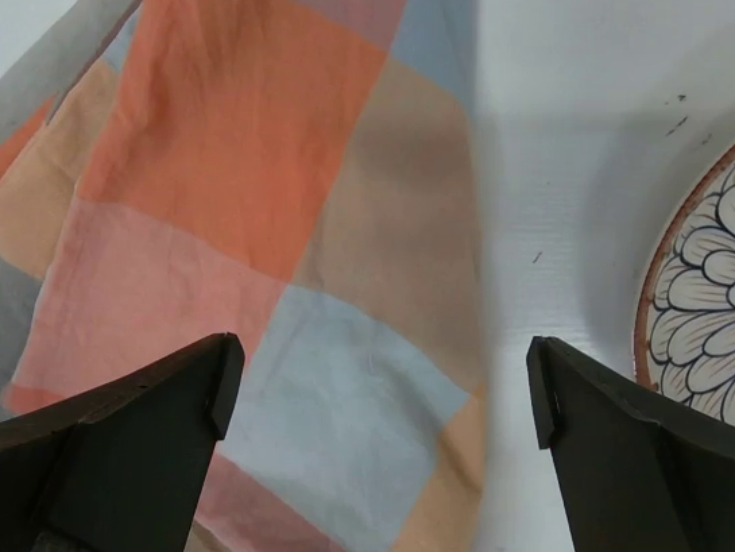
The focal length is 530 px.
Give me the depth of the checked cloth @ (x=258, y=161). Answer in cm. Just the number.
22.8
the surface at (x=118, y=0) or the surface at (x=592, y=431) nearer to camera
surface at (x=592, y=431)
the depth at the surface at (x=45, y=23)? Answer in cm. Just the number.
21.4
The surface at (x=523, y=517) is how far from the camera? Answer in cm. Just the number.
28.6
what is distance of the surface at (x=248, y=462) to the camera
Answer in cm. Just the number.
28.2
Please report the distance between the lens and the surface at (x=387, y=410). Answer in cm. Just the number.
26.7
